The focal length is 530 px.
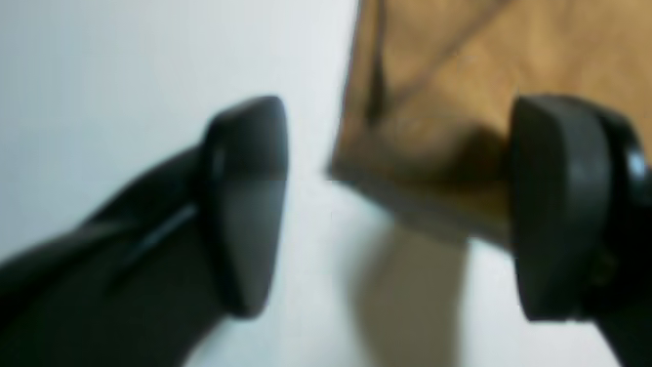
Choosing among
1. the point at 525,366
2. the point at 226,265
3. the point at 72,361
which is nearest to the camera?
the point at 72,361

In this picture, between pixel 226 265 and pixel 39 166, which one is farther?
pixel 39 166

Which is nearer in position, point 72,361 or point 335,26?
point 72,361

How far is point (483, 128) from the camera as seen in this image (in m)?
0.129

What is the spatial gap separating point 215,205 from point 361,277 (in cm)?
5.9

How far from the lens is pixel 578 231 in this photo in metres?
0.077

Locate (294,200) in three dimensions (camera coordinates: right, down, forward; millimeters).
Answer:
(-7, 4, 137)

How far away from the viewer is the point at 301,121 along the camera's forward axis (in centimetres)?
14.0

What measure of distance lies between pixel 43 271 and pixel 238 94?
0.084 metres

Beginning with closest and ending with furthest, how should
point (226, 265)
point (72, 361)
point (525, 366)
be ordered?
point (72, 361) → point (226, 265) → point (525, 366)

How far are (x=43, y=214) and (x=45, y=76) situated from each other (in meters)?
0.034

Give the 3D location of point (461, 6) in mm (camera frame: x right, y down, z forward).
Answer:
(38, -50, 143)

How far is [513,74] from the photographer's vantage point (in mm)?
136

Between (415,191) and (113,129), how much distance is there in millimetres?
76

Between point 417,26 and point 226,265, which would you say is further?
point 417,26

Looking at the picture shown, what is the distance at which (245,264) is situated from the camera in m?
0.096

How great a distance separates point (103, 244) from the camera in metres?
0.069

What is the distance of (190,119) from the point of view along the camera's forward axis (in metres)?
0.139

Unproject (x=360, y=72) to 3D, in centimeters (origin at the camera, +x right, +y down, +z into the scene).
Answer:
(1.0, -3.0, 14.1)

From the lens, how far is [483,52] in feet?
0.442

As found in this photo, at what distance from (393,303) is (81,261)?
83 millimetres

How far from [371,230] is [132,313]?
7.2 centimetres

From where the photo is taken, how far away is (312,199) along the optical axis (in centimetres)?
13.7
